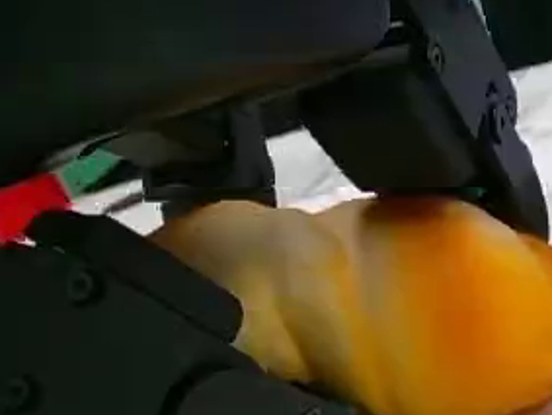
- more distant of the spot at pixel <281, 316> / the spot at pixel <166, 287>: The spot at pixel <281, 316>.
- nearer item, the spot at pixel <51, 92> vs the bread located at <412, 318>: The spot at pixel <51, 92>.
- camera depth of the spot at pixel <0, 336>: 8.7 cm.
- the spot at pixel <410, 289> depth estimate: 13.9 cm.
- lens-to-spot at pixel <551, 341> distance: 14.5 cm.
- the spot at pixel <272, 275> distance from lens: 13.8 cm.
